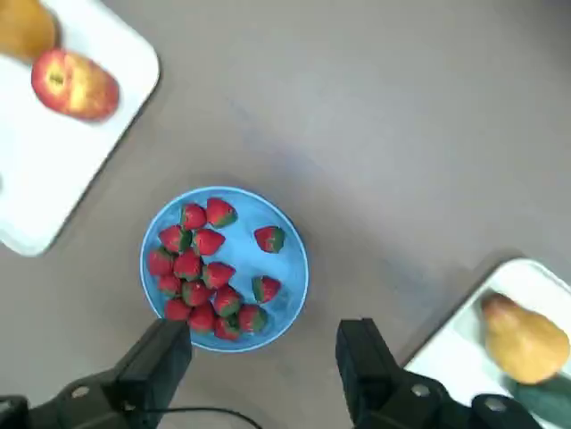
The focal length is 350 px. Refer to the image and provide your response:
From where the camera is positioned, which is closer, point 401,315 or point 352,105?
point 352,105

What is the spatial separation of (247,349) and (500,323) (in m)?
0.277

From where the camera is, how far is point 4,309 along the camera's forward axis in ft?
1.501

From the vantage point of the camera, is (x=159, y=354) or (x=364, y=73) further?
(x=364, y=73)

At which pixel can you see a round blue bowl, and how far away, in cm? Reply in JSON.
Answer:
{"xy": [287, 307], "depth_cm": 40.7}

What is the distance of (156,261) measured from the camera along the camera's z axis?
396mm

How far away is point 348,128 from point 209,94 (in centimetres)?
16.1

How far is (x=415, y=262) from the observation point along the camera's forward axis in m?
0.399

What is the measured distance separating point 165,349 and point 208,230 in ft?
0.954

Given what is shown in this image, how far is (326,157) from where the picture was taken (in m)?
0.388

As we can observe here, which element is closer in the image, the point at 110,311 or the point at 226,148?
the point at 226,148

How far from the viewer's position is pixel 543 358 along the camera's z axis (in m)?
0.338

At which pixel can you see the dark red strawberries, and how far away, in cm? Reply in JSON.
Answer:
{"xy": [219, 274], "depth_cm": 39.2}

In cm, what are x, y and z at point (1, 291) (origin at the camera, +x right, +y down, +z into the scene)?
(-38.0, 9.7, 45.4)

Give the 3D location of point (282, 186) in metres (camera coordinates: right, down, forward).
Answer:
(-0.007, -0.037, 0.398)

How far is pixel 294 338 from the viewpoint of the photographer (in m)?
0.427

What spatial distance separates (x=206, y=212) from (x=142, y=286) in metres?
0.139

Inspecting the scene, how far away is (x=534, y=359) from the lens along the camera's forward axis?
0.340m

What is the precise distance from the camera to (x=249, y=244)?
408mm
